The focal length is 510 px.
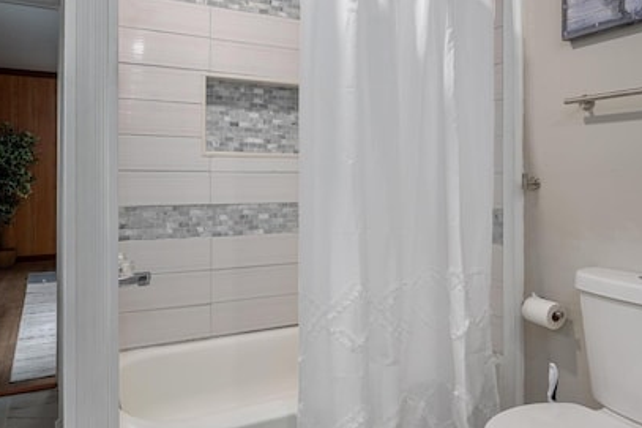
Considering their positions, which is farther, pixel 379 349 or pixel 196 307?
pixel 196 307

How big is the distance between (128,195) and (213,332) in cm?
74

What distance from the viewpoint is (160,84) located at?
2151 millimetres

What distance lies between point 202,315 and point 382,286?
95 centimetres

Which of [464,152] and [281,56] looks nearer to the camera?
[464,152]

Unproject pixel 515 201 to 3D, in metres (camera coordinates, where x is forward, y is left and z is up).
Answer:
(2.05, -0.77, 0.05)

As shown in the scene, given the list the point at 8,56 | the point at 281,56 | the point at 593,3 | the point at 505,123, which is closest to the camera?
the point at 593,3

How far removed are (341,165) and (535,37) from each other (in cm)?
97

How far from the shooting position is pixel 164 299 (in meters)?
2.25

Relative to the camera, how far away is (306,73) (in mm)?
1654

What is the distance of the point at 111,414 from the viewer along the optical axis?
989 millimetres

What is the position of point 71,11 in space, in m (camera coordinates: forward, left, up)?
(0.85, 0.44, 0.35)

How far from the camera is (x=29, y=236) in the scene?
6395 millimetres

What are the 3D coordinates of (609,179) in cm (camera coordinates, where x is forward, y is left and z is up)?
(172, -96, 12)

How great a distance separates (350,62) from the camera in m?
1.65

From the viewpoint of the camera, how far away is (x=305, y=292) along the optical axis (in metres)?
1.69

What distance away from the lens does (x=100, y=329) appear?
0.95 m

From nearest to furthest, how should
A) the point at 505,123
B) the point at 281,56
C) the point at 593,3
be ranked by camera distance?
the point at 593,3
the point at 505,123
the point at 281,56

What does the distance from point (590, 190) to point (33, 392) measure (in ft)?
9.15

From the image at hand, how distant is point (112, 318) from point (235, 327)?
4.91 feet

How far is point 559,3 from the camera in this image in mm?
1845

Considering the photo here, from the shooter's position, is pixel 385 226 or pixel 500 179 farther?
pixel 500 179

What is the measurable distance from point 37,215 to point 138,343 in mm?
5159
